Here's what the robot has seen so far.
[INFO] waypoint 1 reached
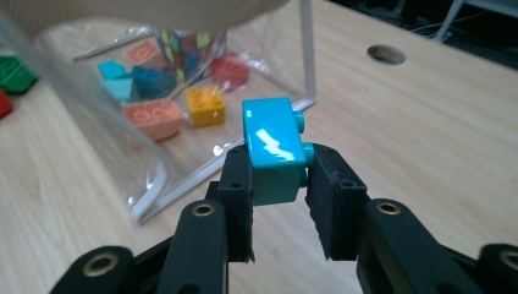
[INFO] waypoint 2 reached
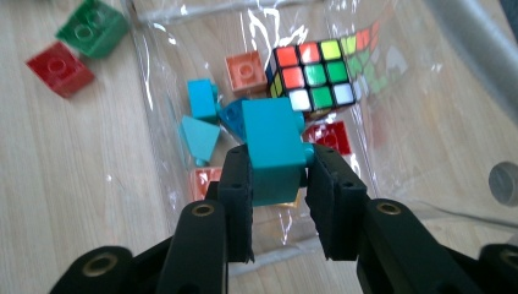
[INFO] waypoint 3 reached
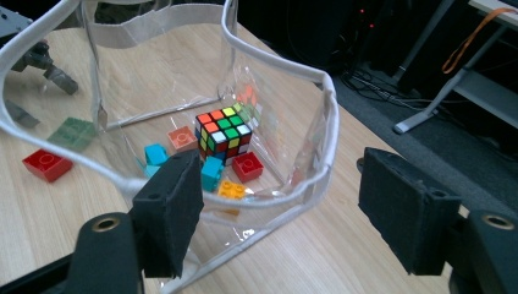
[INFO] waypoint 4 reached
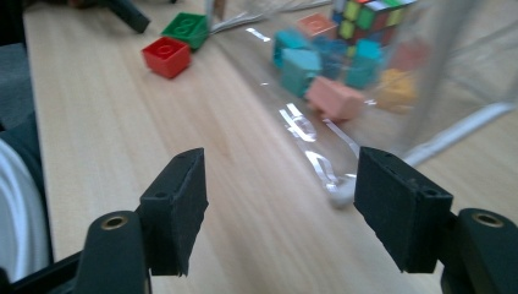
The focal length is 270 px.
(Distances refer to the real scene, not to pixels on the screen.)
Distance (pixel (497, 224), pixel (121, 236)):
8.6 centimetres
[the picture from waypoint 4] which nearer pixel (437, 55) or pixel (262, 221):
pixel (437, 55)
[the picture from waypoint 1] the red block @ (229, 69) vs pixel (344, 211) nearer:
pixel (344, 211)
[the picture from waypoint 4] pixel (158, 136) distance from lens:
21.2 centimetres
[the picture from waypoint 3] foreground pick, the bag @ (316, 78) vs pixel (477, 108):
the bag @ (316, 78)
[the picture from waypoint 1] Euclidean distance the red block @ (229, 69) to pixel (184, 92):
5.4 centimetres
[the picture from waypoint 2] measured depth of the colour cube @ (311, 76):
20.4 centimetres
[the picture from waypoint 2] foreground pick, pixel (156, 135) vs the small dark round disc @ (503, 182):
pixel (156, 135)
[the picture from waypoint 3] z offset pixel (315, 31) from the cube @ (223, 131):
129.7 centimetres
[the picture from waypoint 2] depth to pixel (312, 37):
27.4 centimetres
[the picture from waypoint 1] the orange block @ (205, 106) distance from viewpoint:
24.1 centimetres
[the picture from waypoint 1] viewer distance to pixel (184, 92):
28.5 centimetres
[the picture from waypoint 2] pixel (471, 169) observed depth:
27.9 centimetres
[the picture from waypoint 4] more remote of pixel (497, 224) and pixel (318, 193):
pixel (318, 193)
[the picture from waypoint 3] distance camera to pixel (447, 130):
177.0 centimetres
